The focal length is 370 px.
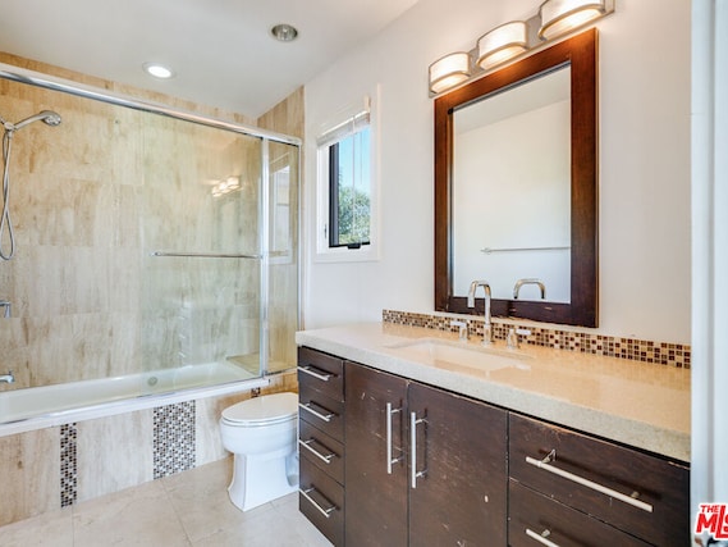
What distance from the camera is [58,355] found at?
2.44 m

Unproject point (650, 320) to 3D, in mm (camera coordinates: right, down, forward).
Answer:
(894, 149, 1213)

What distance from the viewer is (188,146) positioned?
2.75 metres

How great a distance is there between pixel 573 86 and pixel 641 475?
4.04 ft

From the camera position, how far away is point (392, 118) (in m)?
2.05

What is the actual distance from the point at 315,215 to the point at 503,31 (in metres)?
1.56

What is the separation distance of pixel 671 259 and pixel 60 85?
9.26 feet

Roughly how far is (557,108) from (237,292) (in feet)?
7.94

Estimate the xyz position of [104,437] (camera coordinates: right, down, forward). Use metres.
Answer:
(-1.46, 0.92, 2.03)

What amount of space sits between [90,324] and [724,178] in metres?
3.21

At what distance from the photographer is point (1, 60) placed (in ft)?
7.39

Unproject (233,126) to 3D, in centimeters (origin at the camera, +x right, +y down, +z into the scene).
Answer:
(-92, -103, 256)

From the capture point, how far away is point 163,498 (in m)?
1.98

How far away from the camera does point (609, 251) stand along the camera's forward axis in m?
1.29

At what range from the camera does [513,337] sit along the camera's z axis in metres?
1.48

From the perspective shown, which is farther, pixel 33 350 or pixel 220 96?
pixel 220 96

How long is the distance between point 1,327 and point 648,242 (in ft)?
11.1

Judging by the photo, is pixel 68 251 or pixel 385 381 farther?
pixel 68 251

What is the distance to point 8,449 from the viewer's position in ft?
5.71

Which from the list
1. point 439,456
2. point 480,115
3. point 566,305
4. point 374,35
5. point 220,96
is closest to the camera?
point 439,456

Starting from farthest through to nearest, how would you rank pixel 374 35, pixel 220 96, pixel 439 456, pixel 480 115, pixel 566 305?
1. pixel 220 96
2. pixel 374 35
3. pixel 480 115
4. pixel 566 305
5. pixel 439 456

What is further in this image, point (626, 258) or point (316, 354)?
point (316, 354)

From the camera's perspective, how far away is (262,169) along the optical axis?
2781 mm
